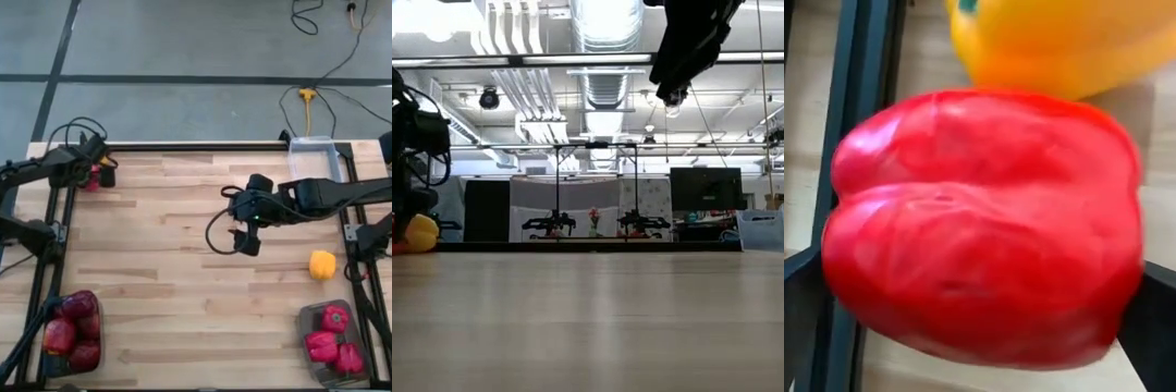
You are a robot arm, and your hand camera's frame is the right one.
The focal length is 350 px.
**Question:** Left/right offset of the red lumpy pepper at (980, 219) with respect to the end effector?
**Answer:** Right 0.001 metres.

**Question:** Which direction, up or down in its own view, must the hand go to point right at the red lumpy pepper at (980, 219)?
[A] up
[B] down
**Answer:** [A]

